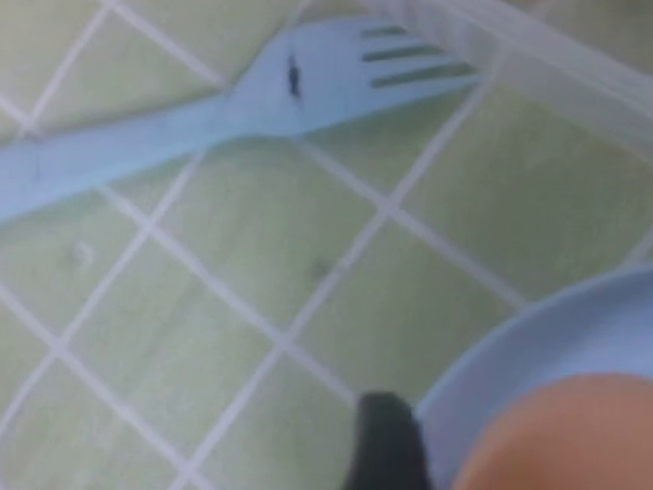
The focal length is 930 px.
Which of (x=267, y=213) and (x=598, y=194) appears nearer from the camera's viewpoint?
(x=598, y=194)

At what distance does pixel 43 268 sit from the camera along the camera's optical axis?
9.94 inches

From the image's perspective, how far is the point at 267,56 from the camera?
0.236 meters

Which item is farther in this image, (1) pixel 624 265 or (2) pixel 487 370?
(1) pixel 624 265

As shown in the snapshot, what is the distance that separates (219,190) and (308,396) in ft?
0.191

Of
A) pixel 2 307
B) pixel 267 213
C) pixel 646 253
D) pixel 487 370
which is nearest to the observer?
pixel 487 370

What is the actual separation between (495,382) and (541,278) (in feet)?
0.146

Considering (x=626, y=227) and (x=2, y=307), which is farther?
(x=2, y=307)

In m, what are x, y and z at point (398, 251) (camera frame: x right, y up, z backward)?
(0.017, -0.002, -0.220)

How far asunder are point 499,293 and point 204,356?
0.244ft

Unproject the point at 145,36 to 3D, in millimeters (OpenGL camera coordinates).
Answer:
(-49, 57, -254)

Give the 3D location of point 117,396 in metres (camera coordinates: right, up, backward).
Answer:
(-0.054, -0.040, -0.238)

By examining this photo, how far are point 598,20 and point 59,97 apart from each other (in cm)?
14.3

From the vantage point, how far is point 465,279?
0.213m

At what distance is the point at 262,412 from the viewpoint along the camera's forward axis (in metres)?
0.224

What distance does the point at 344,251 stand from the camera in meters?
0.225

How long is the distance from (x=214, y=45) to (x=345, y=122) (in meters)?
0.043

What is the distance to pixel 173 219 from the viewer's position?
24.1 cm

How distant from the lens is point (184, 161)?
0.797 ft

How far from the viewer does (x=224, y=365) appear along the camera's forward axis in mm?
230

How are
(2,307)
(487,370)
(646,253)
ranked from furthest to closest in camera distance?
(2,307) → (646,253) → (487,370)

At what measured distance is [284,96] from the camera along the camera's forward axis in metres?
0.231
